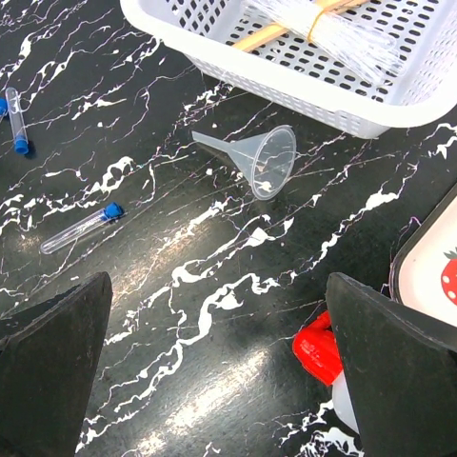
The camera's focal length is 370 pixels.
Query: Side offset from my fingertips to the wooden stick? No need to be exact. Use a full sentence.
Result: The left-right offset of the wooden stick with respect to the end effector is 47 mm right.
Query: From fingertips to the white basket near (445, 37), what's the distance? No need to be exact. Use a full sentence.
Result: From the end effector fingertips to the white basket it is 303 mm.
Query: If the end effector travels 700 mm straight along where it's pointed, does it stop short of the wooden stick?
Result: no
